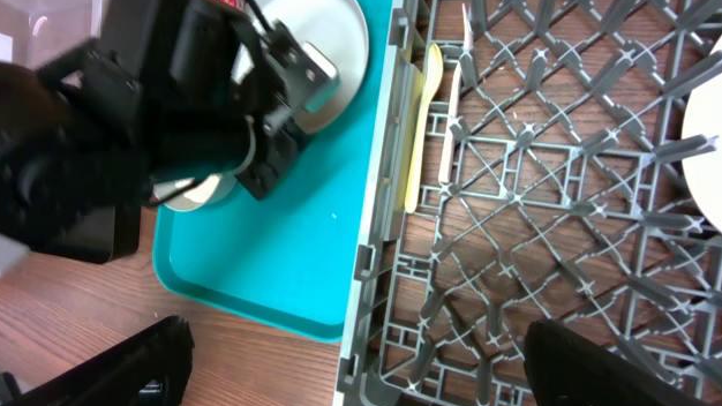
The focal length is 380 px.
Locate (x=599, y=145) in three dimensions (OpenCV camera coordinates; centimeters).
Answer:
(20.1, -4.8, 31.4)

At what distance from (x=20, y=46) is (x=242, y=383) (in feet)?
2.101

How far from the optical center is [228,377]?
0.469 metres

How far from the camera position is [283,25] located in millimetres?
290

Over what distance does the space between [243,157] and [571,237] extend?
0.954ft

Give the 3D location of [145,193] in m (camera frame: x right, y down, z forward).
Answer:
(-0.127, -0.006, 0.218)

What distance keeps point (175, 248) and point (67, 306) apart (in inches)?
9.73

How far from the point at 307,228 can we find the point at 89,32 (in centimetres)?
47.2

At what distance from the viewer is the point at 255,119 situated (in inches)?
11.87

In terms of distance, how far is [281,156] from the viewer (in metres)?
0.317

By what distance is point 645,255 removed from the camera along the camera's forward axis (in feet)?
1.014

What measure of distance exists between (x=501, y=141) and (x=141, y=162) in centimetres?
28.9

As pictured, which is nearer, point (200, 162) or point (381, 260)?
point (200, 162)

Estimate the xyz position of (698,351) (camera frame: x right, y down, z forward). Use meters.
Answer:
(0.265, 0.117, 0.295)

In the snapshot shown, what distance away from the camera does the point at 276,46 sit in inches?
11.36

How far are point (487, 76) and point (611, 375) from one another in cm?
34.2

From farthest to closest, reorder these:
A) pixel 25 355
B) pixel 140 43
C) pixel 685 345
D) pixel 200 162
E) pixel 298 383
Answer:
1. pixel 25 355
2. pixel 298 383
3. pixel 685 345
4. pixel 200 162
5. pixel 140 43

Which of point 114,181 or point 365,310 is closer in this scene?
point 114,181

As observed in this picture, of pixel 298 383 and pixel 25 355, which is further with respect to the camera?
pixel 25 355

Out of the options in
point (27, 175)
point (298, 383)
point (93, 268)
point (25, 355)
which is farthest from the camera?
point (25, 355)

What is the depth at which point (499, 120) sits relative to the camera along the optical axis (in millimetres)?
353

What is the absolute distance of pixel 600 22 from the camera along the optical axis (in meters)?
0.317

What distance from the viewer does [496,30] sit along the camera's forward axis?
355 millimetres
